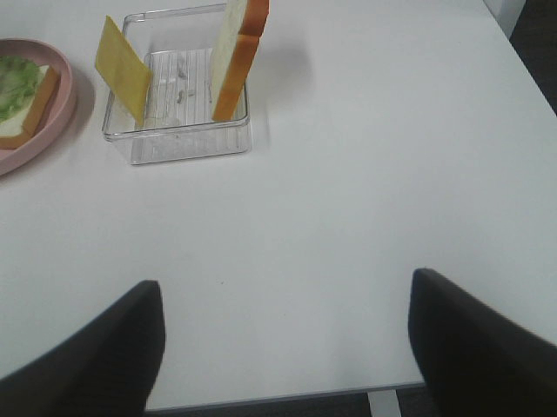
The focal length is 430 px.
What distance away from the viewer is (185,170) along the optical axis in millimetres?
423

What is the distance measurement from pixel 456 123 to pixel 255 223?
22.4 centimetres

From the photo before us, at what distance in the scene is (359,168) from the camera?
41.0 centimetres

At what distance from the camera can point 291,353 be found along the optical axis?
0.320 metres

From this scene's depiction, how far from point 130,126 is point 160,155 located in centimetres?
5.9

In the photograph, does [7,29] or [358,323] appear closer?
[358,323]

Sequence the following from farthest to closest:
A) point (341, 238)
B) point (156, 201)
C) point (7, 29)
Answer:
point (7, 29)
point (156, 201)
point (341, 238)

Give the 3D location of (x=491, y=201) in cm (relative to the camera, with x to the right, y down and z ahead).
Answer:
(18.5, 0.8, 38.0)

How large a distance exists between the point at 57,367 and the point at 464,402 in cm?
8.0

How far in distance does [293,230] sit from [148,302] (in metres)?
0.275

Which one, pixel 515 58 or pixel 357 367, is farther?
pixel 515 58

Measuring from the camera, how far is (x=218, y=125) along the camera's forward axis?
0.392 meters

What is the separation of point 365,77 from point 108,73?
26.4 centimetres

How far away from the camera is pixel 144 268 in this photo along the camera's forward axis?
367mm

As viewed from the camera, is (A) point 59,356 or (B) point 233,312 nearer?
(A) point 59,356

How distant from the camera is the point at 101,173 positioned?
0.428 m

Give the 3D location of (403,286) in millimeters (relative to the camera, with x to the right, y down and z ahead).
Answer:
(98, 74, 342)

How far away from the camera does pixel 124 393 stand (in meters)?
0.093

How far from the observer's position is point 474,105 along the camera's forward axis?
1.461ft

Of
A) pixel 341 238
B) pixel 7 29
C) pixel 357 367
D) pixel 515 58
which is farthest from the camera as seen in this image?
pixel 7 29

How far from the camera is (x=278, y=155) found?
1.399ft

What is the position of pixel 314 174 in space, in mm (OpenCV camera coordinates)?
(34, -17, 410)

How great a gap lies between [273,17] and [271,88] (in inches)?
5.02
